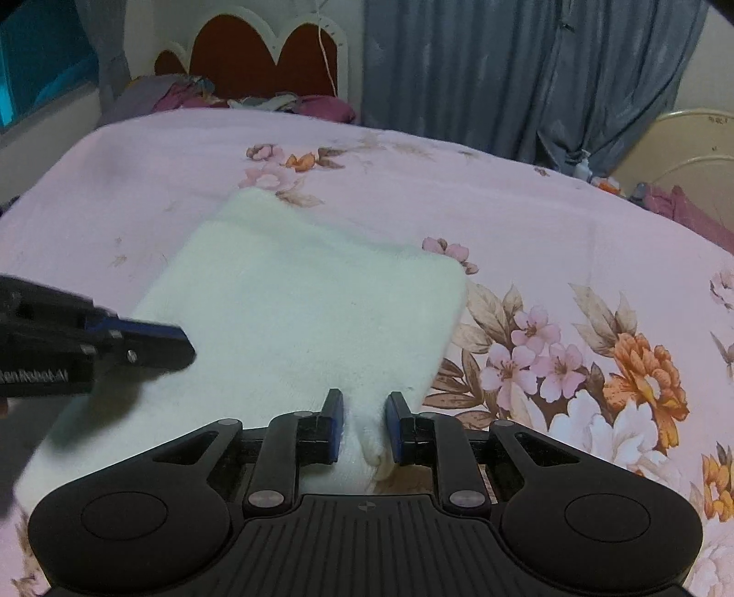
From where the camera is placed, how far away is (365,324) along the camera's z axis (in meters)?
0.17

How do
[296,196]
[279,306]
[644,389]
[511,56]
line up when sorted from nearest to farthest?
[279,306]
[644,389]
[296,196]
[511,56]

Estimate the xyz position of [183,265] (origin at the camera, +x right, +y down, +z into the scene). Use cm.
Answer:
(-11.8, -3.3, 19.7)

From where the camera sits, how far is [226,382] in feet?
0.48

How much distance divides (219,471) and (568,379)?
0.697 feet

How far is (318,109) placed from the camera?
4.411ft

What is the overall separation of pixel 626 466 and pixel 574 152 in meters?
1.44

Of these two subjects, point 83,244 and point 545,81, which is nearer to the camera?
point 83,244

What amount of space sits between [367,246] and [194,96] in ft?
5.91

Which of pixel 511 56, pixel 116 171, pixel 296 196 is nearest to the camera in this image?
pixel 296 196

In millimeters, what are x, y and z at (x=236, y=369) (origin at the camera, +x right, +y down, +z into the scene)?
(-61, 24, 151)

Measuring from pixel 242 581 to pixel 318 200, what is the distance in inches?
12.41

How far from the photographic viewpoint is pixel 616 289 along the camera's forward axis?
253mm

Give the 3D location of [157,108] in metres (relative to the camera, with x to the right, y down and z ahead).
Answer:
(-1.033, -1.027, 1.210)

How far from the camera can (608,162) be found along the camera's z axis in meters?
1.05

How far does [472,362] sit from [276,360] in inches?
4.78

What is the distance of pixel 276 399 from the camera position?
0.470 feet

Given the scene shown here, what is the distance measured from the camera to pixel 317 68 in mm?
1307

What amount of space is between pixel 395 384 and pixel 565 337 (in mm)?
150

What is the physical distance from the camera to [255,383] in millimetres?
147

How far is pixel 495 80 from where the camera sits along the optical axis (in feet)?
3.54

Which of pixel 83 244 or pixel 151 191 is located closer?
pixel 83 244

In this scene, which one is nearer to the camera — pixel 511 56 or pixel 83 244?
pixel 83 244
